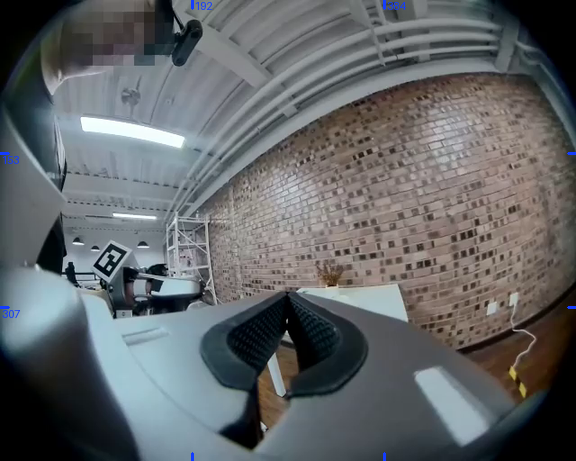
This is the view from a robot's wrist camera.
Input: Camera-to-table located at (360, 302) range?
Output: Roughly 68.9 centimeters.
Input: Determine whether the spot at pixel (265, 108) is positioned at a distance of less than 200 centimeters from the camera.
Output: Yes.
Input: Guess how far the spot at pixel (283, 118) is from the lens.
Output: Roughly 144.4 centimeters.
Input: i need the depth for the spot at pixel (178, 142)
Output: Roughly 112.0 centimeters.
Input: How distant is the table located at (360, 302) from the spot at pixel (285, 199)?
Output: Roughly 110.0 centimeters.
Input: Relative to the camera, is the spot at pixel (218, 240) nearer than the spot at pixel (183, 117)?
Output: No.
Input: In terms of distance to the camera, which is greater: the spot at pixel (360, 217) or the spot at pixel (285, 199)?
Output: The spot at pixel (285, 199).
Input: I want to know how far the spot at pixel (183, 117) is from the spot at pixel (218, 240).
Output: Roughly 197.7 centimeters.
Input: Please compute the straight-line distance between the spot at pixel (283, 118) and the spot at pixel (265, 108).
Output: Roughly 41.1 centimeters.
